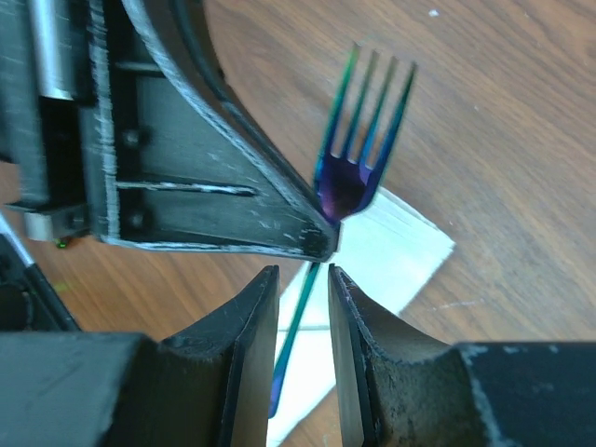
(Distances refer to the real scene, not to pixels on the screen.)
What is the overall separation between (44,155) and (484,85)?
301 millimetres

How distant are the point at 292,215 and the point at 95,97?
0.074m

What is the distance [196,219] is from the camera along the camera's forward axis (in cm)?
13.9

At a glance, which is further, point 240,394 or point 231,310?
point 231,310

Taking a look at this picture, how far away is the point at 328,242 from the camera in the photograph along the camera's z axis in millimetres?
134

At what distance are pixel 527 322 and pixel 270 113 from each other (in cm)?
28.4

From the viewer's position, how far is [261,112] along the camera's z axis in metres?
0.352

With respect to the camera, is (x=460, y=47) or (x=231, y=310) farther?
(x=460, y=47)

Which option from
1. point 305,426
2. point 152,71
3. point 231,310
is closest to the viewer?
point 231,310

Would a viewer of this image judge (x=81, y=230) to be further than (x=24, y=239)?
No

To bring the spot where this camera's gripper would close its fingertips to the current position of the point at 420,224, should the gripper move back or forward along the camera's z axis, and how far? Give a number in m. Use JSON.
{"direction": "forward", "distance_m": 0.128}

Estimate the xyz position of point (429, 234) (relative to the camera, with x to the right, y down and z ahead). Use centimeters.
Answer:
(9.4, 0.4, 27.8)

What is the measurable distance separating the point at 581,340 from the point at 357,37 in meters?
0.305

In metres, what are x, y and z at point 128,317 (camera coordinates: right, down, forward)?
(-0.198, 0.098, 0.408)

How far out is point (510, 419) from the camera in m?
0.030

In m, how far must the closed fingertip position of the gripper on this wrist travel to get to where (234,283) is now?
0.229

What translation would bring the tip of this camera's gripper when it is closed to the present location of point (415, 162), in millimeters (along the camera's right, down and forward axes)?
(94, -74, 158)

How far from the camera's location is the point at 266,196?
13.2 cm

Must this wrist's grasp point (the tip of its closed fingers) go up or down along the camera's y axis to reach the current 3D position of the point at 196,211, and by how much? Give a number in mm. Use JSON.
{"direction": "up", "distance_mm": 24}

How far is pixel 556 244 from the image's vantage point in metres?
0.276

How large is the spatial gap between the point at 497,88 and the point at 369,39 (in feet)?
0.377

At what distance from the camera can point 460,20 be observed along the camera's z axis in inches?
11.61

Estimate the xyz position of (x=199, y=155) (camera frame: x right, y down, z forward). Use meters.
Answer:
(-0.038, -0.026, 0.130)

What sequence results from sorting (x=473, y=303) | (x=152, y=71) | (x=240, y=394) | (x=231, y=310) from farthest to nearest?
(x=473, y=303)
(x=152, y=71)
(x=231, y=310)
(x=240, y=394)

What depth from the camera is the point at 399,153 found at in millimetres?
312

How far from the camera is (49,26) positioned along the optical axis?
10.2 cm

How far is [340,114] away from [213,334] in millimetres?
282
